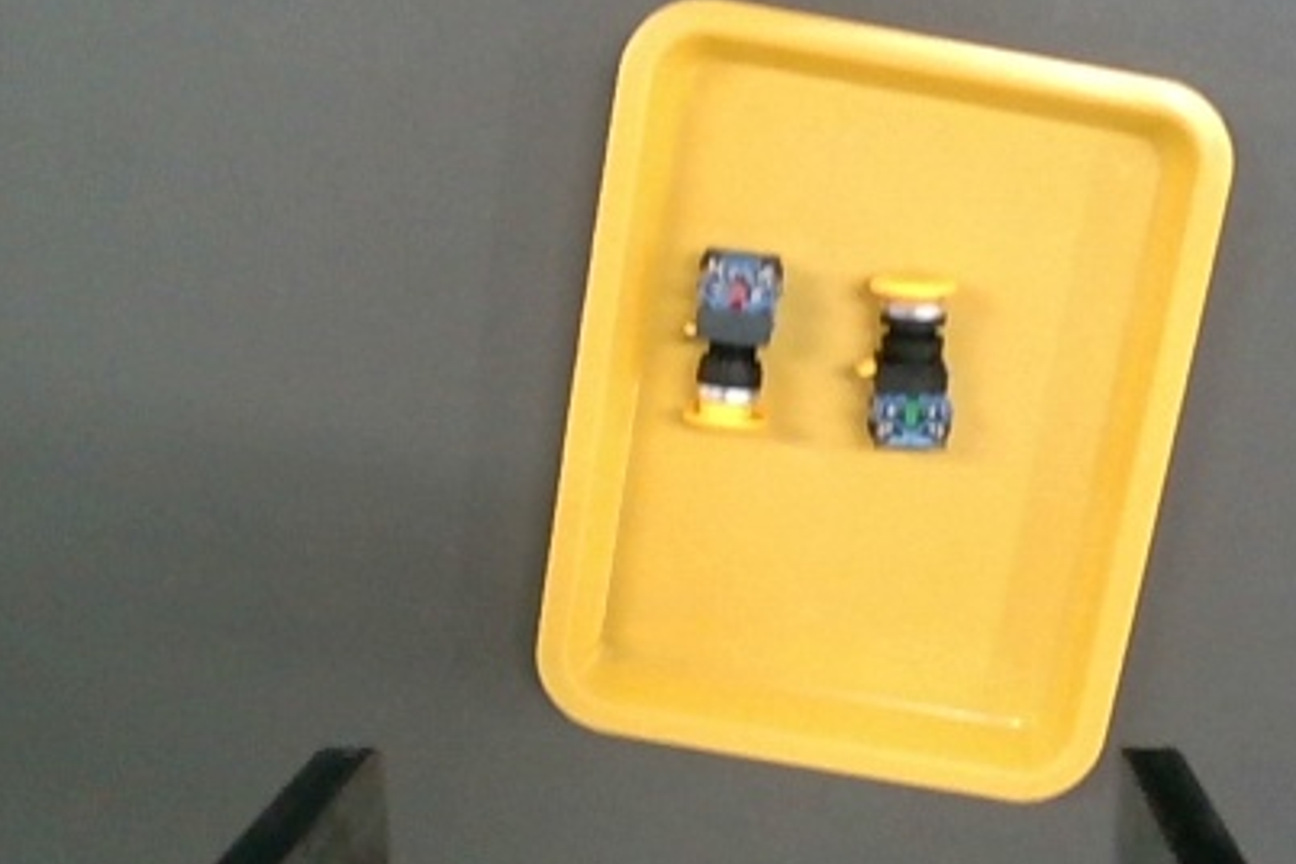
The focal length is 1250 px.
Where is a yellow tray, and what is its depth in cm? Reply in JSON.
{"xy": [810, 598], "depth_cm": 59.3}
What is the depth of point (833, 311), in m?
0.57
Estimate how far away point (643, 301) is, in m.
0.56
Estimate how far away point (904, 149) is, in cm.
55.8
